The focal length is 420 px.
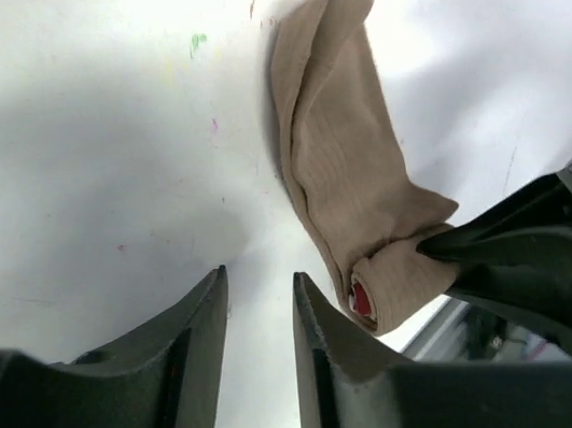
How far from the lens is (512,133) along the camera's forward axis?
37.5 cm

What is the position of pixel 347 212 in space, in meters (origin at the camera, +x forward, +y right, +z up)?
(0.215, 0.031, 0.001)

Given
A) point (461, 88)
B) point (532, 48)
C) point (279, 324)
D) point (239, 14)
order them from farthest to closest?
point (532, 48), point (461, 88), point (279, 324), point (239, 14)

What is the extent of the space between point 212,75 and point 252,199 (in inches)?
2.06

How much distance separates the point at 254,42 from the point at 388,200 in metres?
0.113

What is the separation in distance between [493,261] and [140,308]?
155 mm

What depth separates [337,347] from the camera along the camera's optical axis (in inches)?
3.18

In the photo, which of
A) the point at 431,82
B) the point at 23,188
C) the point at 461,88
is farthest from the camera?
the point at 461,88

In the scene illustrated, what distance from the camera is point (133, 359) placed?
0.071 metres

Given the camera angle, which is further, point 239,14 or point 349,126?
point 349,126

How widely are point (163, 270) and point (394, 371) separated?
13.5 cm

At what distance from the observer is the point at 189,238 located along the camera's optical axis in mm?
162

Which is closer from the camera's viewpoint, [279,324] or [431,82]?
[279,324]

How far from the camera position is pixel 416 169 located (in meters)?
0.271

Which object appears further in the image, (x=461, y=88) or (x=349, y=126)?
(x=461, y=88)

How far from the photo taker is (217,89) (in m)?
0.163

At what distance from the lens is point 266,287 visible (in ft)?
0.633

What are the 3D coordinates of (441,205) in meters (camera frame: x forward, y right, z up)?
(0.250, 0.091, 0.005)

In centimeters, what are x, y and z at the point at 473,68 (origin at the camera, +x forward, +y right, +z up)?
(30.9, 13.5, 10.5)

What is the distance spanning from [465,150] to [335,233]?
161mm

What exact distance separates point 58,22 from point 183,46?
42 millimetres

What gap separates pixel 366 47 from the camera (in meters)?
0.208

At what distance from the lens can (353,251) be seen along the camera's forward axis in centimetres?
21.9
